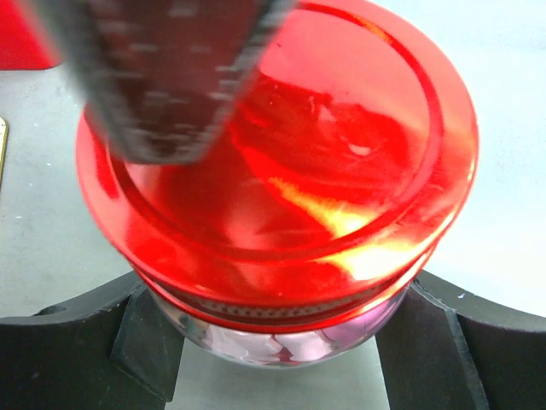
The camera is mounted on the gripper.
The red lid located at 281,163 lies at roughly 5.4 cm from the camera.
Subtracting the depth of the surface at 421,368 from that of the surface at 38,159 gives 12.3 cm.
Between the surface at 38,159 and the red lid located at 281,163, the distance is 21.9 cm.
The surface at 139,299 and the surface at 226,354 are 2.7 cm apart.
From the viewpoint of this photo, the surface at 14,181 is 20.3 cm away.
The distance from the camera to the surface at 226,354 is 8.4 cm.
